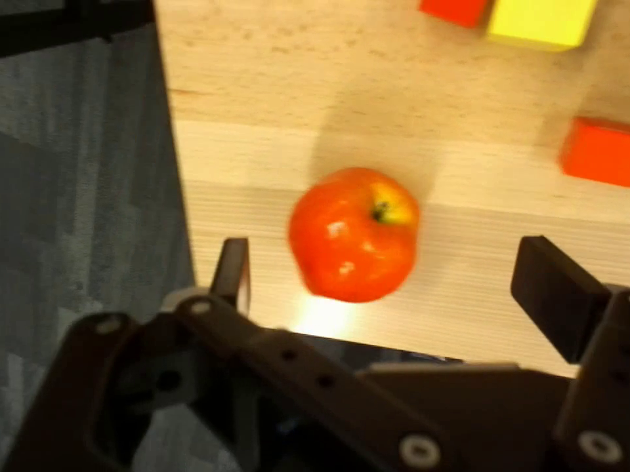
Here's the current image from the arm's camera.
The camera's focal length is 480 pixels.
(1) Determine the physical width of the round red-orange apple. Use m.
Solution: 0.073 m
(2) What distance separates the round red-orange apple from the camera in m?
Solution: 0.253 m
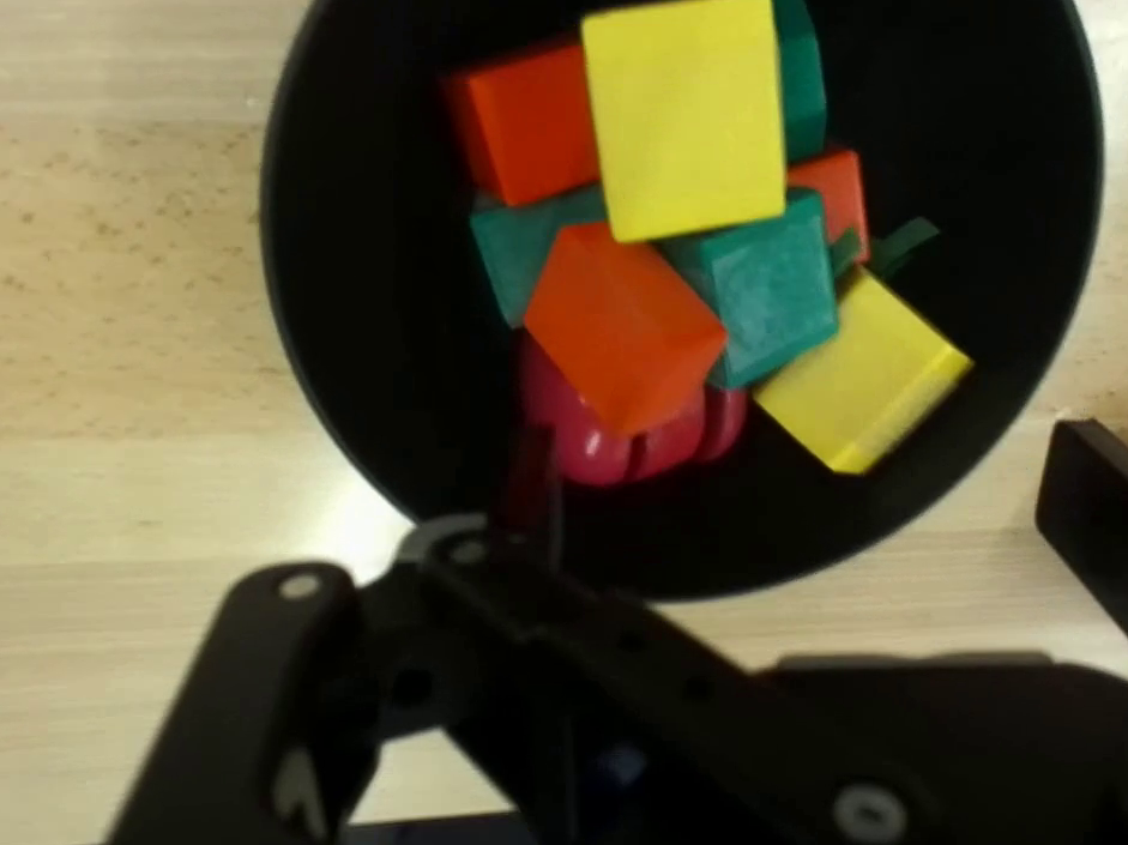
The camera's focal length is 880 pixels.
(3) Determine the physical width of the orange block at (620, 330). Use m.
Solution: 0.042 m
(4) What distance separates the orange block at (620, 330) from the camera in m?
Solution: 0.174 m
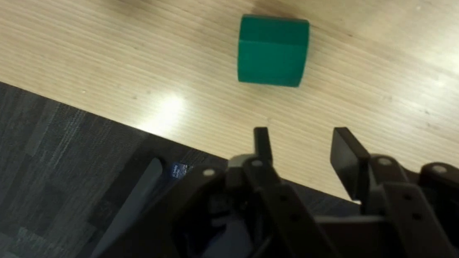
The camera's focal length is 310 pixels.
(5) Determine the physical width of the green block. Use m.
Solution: 0.037 m
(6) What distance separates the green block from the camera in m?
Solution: 0.162 m
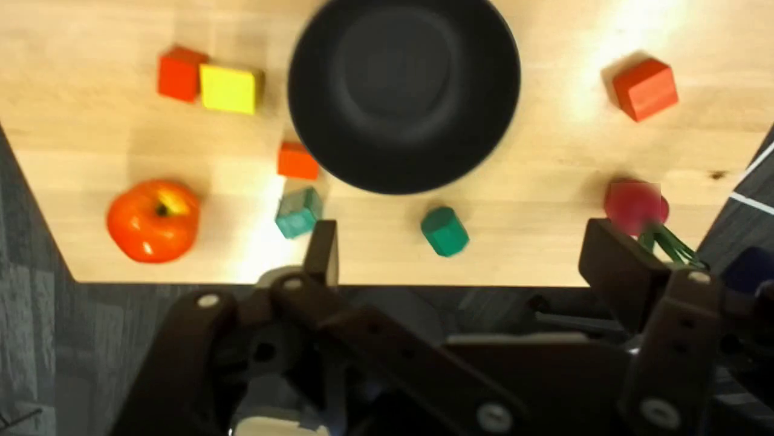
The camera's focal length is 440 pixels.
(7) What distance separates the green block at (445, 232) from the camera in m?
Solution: 0.435 m
